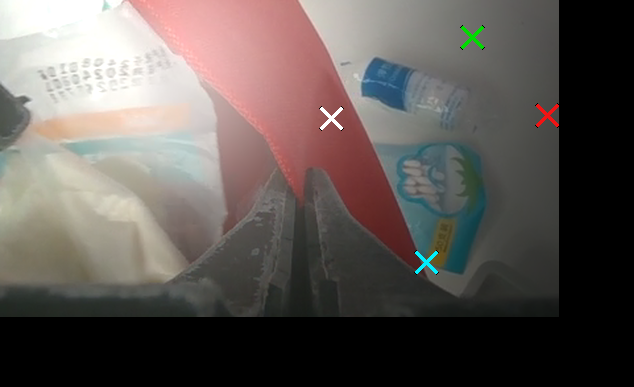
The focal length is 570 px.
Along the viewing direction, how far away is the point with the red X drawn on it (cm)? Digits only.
40.5
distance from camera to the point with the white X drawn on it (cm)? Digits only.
15.6
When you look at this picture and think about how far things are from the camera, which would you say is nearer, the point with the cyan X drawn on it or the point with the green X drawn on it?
point with the cyan X drawn on it
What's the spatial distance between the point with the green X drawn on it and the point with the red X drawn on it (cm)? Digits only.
8.6
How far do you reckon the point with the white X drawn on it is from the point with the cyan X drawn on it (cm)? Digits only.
24.2
